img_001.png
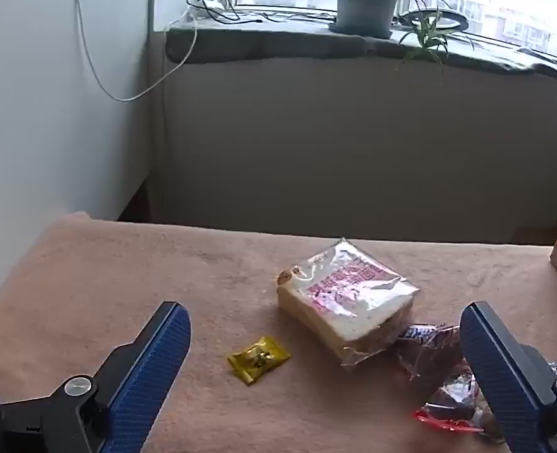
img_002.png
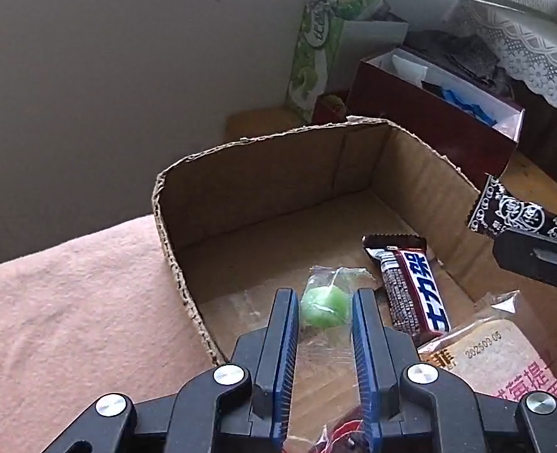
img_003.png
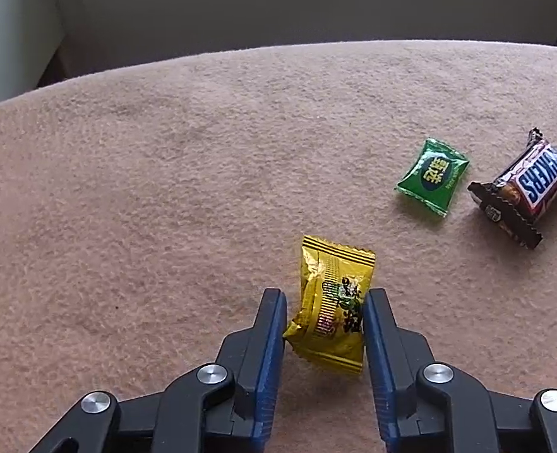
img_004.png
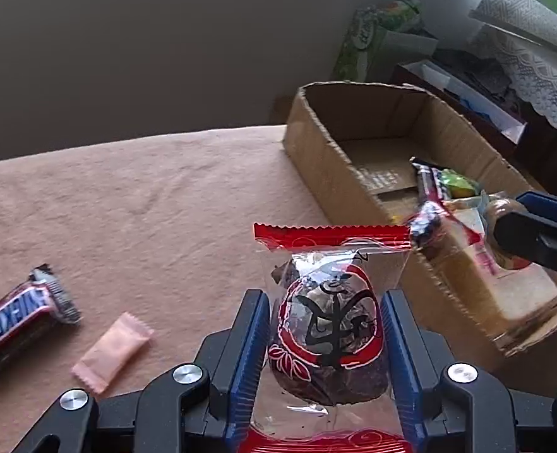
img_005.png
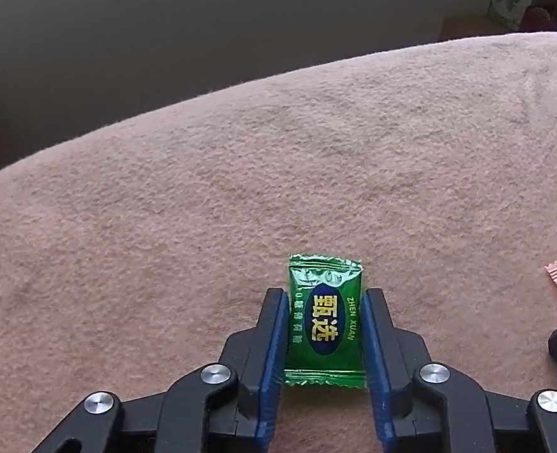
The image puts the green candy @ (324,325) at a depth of 11.8 cm.
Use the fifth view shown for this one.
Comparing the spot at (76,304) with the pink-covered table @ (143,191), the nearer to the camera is the spot at (76,304).
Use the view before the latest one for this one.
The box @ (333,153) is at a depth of 26.0 cm.
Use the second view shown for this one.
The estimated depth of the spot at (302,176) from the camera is 24.6 cm.
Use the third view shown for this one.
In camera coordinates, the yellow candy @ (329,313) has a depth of 10.9 cm.
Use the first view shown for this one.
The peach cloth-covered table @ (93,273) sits 38.8 cm from the camera.
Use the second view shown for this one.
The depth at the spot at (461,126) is 57.5 cm.
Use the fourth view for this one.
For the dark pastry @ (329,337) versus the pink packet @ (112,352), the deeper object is the pink packet.
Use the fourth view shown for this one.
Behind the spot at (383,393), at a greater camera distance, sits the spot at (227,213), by 18.0 cm.
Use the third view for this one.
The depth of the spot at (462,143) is 18.6 cm.
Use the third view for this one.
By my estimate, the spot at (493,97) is 20.9 cm from the camera.
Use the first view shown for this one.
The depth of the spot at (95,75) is 52.8 cm.
